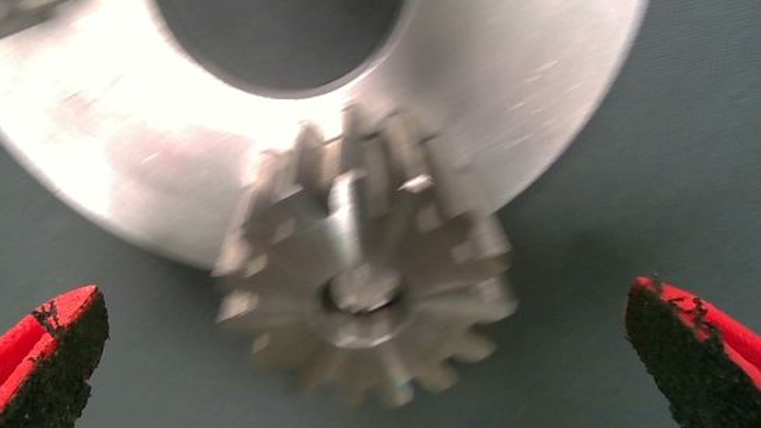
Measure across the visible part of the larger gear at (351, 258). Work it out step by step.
Actual size ≈ 5.7 cm
Edges: (271, 152), (447, 386)
Size in the image = √((447 - 271)² + (386 - 152)²) = 293 px
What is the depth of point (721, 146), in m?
0.12
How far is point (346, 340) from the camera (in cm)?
9.5
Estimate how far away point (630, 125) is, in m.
0.12
